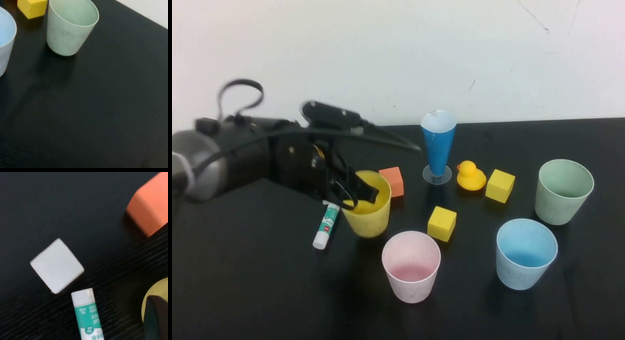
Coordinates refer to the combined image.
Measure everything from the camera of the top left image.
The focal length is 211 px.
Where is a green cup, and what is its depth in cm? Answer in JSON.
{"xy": [71, 26], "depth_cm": 31.7}
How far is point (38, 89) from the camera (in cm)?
32.8
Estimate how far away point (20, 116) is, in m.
0.29
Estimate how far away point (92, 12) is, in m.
0.36
